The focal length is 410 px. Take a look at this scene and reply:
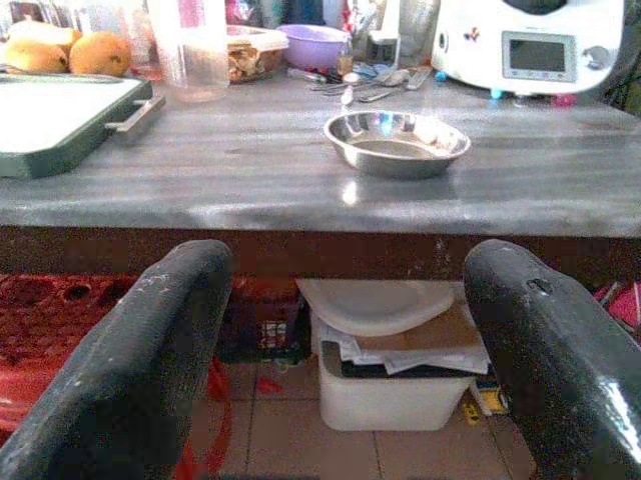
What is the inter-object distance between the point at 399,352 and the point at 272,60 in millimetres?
577

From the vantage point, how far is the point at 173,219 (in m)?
0.315

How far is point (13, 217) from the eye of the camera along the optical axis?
0.307m

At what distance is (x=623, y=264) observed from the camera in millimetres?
358

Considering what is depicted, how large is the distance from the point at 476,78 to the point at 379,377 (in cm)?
56.6

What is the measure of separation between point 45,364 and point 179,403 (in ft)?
1.749

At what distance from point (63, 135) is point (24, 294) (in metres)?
0.332

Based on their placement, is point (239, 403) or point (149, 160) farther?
point (239, 403)

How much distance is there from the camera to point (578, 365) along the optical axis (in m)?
0.062

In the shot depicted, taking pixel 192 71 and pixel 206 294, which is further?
pixel 192 71

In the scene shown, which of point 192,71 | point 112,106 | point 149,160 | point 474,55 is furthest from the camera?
point 474,55

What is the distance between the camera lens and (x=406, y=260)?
0.354 m

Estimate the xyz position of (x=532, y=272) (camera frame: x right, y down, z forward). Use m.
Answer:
(0.042, 0.006, 0.082)

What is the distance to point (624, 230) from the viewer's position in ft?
1.126

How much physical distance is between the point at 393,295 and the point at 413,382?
0.179 m

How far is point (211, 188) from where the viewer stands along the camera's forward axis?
13.54 inches

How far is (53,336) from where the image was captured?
520mm

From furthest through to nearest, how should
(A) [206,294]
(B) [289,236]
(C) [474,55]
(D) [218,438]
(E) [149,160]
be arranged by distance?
(D) [218,438] > (C) [474,55] > (E) [149,160] > (B) [289,236] > (A) [206,294]

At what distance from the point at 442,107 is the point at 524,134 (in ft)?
0.436

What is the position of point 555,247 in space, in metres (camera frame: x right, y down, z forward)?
(0.198, 0.005, 0.348)

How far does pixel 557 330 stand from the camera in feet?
0.220

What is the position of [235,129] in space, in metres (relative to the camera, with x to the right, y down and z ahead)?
(-0.102, -0.129, 0.469)

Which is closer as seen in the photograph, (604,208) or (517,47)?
(604,208)
